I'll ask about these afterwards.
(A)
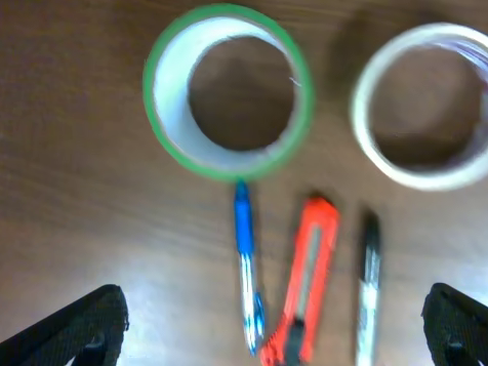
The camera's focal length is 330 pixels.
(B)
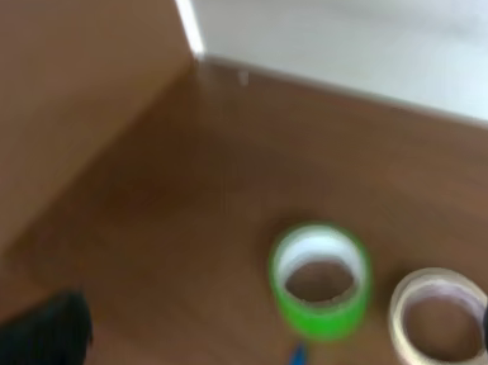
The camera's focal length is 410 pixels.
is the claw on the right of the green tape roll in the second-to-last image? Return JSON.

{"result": true}

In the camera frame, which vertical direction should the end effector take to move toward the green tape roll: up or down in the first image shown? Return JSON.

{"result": "up"}

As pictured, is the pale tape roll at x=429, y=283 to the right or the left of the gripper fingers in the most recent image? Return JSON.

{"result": "right"}

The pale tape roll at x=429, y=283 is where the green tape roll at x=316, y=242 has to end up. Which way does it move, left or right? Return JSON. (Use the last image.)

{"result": "right"}

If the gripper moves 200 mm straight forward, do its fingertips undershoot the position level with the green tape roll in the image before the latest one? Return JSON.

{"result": false}

